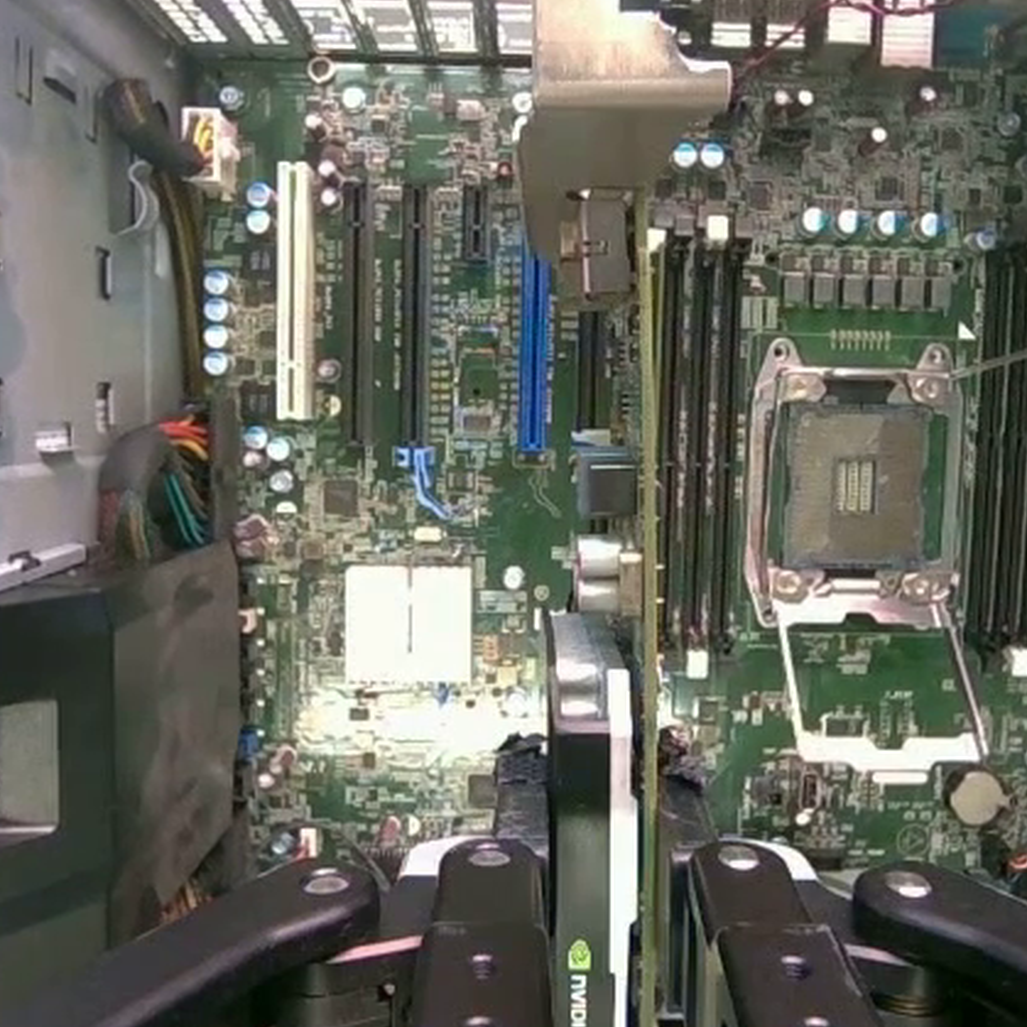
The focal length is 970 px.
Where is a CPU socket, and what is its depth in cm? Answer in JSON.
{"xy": [854, 449], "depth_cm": 34.3}
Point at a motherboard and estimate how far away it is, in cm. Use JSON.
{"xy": [871, 231], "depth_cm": 33.8}
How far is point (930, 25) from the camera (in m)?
0.31
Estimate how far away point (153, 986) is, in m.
0.08
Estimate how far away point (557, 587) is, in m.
0.35
